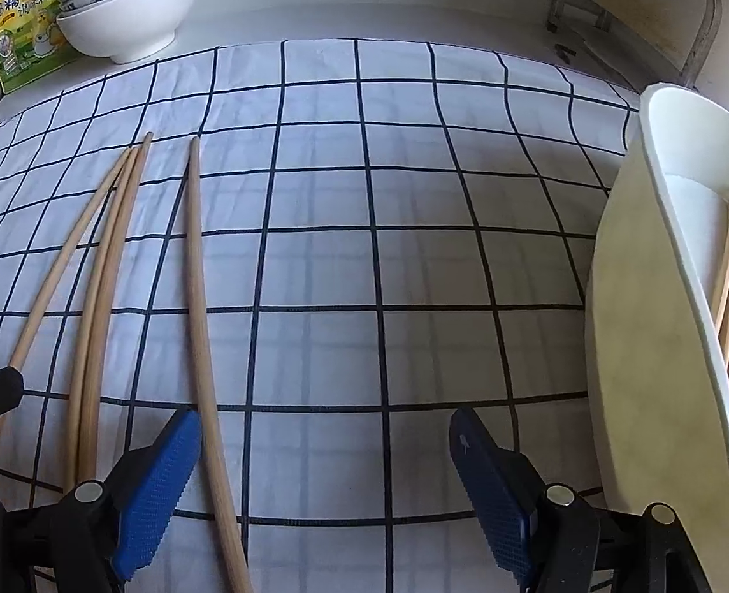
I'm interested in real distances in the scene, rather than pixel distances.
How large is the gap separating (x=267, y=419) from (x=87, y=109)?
0.26 metres

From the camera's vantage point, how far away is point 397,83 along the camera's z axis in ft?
0.71

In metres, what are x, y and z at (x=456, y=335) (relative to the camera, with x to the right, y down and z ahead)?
(0.035, 0.014, 0.145)

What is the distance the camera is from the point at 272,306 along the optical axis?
0.482 feet

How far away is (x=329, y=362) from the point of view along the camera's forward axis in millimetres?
137

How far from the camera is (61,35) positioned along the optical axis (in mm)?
261

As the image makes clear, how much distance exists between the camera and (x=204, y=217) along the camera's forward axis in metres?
0.17

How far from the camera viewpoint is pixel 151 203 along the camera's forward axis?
171 mm

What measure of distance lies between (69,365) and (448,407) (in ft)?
0.50

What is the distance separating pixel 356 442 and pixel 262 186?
12.4cm

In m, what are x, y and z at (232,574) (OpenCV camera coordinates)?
(-0.040, 0.088, 0.096)

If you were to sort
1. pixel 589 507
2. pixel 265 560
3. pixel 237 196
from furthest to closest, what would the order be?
pixel 237 196 → pixel 265 560 → pixel 589 507

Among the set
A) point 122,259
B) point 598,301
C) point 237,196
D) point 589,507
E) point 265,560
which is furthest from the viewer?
point 237,196

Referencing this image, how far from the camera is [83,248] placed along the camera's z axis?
0.16m

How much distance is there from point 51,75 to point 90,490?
0.47m

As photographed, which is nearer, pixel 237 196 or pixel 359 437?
pixel 359 437

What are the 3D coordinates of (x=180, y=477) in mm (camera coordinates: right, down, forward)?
(-49, 48, 88)

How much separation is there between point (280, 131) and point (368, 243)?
0.09 m

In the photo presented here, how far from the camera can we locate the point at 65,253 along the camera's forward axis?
15.2 cm

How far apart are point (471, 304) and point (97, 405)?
152mm

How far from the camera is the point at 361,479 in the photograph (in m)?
0.12

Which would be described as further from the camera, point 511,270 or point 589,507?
point 511,270

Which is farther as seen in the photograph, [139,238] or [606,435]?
[139,238]
